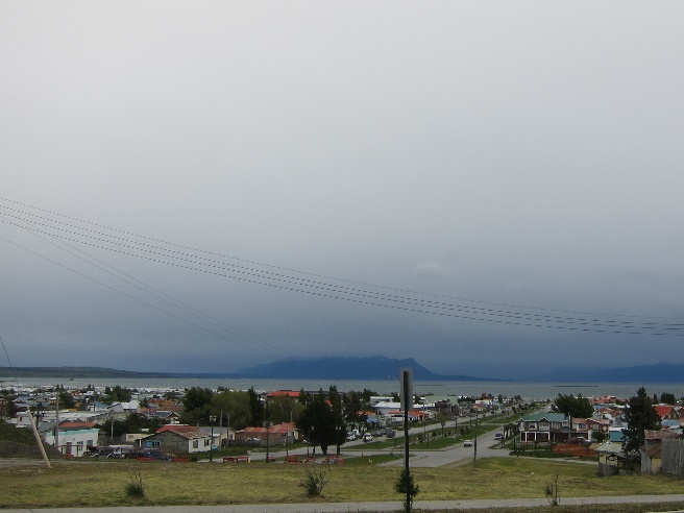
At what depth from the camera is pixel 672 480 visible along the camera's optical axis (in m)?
37.0

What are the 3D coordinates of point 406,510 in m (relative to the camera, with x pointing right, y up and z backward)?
(1.54, -6.10, -17.41)

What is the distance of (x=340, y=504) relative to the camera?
22469 millimetres

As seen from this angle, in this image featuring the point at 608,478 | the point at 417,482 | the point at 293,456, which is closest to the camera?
the point at 417,482

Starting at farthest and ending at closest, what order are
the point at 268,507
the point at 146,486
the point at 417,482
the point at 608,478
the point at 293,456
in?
1. the point at 293,456
2. the point at 608,478
3. the point at 417,482
4. the point at 146,486
5. the point at 268,507

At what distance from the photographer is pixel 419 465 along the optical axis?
58750mm

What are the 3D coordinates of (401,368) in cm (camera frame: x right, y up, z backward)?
(130, -243, -1572)

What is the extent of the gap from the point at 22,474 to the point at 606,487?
27.2 meters

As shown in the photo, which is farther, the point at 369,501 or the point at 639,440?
the point at 639,440

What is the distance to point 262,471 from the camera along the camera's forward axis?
40.2 m

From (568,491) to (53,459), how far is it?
4196 centimetres

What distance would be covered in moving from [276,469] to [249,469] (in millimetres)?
1610

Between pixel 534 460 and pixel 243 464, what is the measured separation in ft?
107

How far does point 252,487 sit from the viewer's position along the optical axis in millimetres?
29562

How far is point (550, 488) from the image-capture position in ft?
92.4

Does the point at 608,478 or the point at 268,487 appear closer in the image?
the point at 268,487

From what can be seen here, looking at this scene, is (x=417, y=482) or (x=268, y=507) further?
(x=417, y=482)

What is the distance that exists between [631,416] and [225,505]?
5944 centimetres

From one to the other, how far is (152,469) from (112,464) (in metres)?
9.22

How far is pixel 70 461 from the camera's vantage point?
51.9 meters

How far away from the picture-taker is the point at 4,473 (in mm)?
34625

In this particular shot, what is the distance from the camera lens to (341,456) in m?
77.6

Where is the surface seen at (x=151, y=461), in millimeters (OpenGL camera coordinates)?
(-15049, -16204, -57281)
